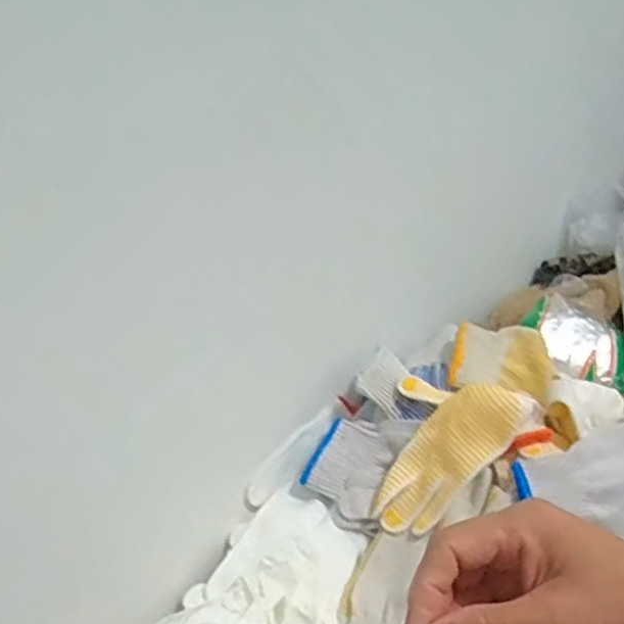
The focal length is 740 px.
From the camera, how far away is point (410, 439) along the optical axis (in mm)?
662

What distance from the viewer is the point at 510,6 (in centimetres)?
137.0

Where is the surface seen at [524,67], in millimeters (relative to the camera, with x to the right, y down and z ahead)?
(383, -423, 1371)

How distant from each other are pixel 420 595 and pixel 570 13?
1.27 m

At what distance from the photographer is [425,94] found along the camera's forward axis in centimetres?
140.3

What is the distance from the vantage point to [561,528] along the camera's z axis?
11.42 inches

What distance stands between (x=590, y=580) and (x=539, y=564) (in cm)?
2.2

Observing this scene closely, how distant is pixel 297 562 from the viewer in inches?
23.84

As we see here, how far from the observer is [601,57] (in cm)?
131.3

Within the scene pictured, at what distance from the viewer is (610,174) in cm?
134.7

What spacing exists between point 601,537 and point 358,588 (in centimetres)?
35.0

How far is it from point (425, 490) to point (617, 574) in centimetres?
34.5

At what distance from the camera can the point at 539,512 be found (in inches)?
11.66

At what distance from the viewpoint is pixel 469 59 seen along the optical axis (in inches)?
54.49

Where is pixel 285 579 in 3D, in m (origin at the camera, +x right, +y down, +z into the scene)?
(-0.023, 0.219, 0.591)

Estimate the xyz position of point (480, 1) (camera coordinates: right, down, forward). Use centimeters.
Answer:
(30.5, -53.1, 139.2)

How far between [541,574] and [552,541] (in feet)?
0.05

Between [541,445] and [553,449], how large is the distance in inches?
0.40
